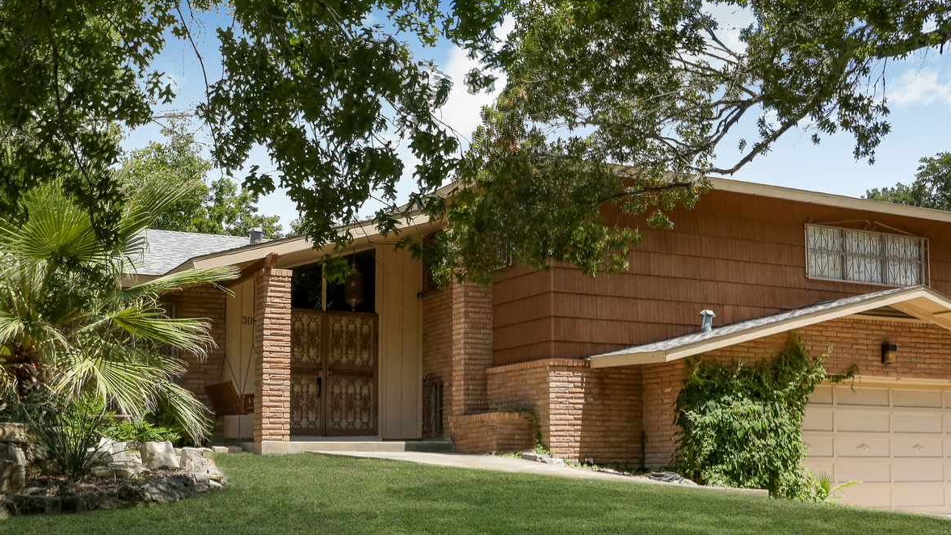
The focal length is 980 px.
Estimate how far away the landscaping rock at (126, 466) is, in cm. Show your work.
Edge pixels: (110, 469), (149, 469)
Actual span ≈ 37.2 cm
Span in the image = 149 - 110 = 39 px
Depth = focal length * actual span / span in the image = 980 * 37.2 / 39 = 934.8 cm
